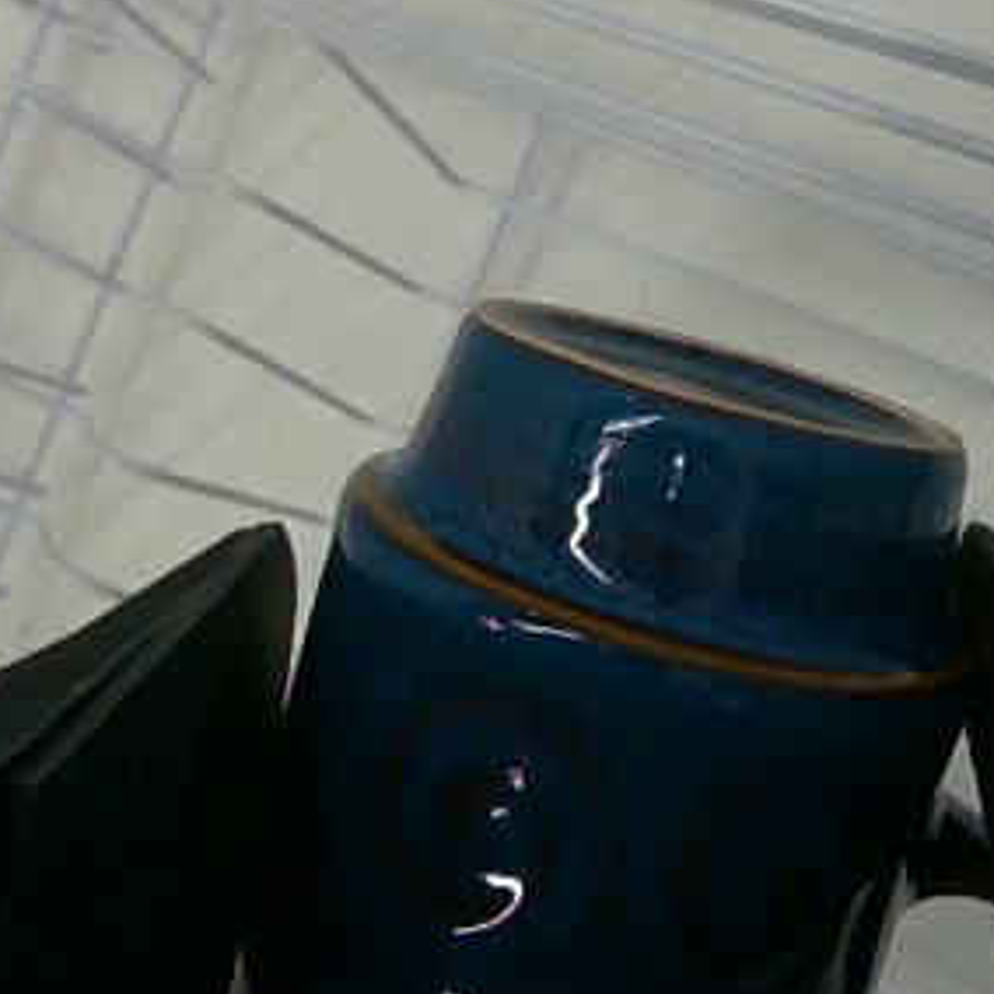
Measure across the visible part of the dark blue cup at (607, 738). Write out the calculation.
Real size ≈ 5.8 cm
Opposite edges: (285, 738), (957, 738)
Size in the image = 957 - 285 = 672 px
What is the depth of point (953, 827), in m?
0.128
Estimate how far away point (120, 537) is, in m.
0.386
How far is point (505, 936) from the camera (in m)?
0.103
